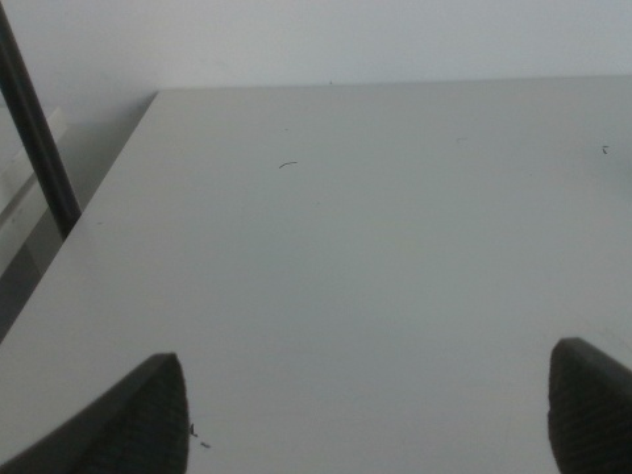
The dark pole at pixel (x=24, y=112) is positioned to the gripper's left.
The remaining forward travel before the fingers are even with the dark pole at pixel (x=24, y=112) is 11.7 inches.
